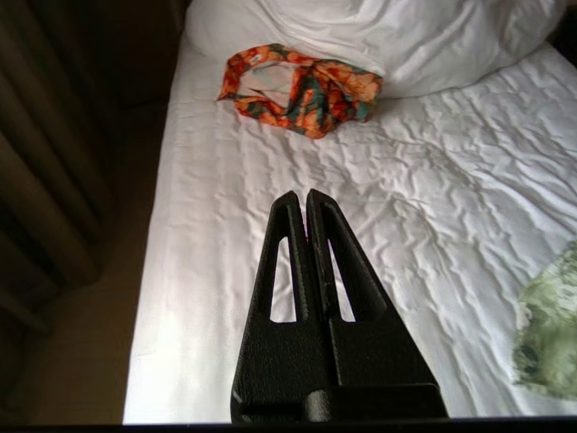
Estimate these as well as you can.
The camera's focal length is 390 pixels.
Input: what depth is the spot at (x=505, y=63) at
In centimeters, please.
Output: 110.9
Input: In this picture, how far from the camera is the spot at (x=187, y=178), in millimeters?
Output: 936
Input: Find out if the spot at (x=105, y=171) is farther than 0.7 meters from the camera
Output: yep
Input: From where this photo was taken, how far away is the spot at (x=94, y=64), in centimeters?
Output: 173.9
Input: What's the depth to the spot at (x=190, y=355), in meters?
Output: 0.656
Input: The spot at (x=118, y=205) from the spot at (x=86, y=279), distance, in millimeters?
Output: 394
